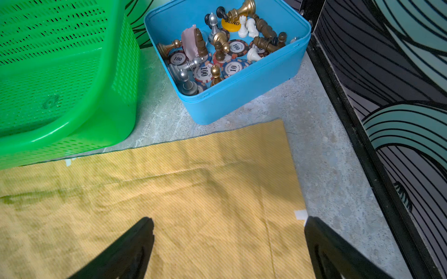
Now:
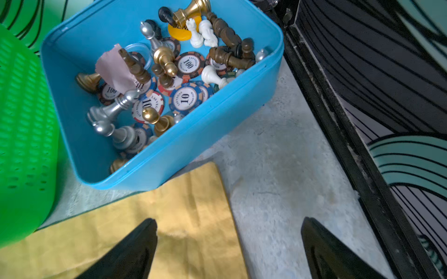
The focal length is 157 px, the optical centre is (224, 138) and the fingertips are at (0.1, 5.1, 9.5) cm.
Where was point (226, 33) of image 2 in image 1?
[266, 29]
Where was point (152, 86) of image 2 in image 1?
[209, 59]
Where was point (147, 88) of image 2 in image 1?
[205, 59]
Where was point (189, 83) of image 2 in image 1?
[236, 59]
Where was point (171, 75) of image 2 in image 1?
[225, 51]
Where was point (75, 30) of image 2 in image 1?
[163, 13]
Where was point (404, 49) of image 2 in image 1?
[387, 46]
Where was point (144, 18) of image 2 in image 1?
[207, 13]
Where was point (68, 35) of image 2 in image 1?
[158, 16]
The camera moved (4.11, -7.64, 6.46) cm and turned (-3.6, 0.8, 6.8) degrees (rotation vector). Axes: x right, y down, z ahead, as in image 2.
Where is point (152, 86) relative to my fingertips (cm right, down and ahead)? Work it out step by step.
In image 1: (209, 59)
Lens distortion: small
Corrected for the turn = (209, 59) rotated by (3.6, -0.8, -6.8) degrees = (196, 49)
Shift in x = 196 − 152 = 44 px
Pixels from centre = 196 − 224 = -28 px
Depth = (focal length × move right − pixels from centre × move ahead) / shift = (157 × 4.11 − (-28) × 6.46) / 44 = (645.27 − (-180.88)) / 44 = 826.15 / 44 = 18.8 cm
Right of the camera ≈ -8.7 cm
Down from the camera ≈ -5.8 cm
Offset = (right, down, depth) − fingertips = (-8.7, -5.8, 18.8) − (0.1, 5.1, 9.5) = (-8.8, -10.9, 9.3) cm
Is that point where the fingertips would close? no
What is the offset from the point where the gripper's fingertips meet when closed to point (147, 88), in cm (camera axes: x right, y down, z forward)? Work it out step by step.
In image 1: (205, 59)
Lens distortion: small
Corrected for the turn = (205, 59) rotated by (3.6, -0.8, -6.8) degrees = (192, 49)
Shift in x = 192 − 147 = 45 px
Pixels from centre = 192 − 224 = -32 px
Depth = (focal length × move right − pixels from centre × move ahead) / shift = (157 × 4.11 − (-32) × 6.46) / 45 = (645.27 − (-206.72)) / 45 = 851.99 / 45 = 18.9 cm
Right of the camera ≈ -9.3 cm
Down from the camera ≈ -5.6 cm
Offset = (right, down, depth) − fingertips = (-9.3, -5.6, 18.9) − (0.1, 5.1, 9.5) = (-9.4, -10.7, 9.4) cm
Is that point where the fingertips would close? no
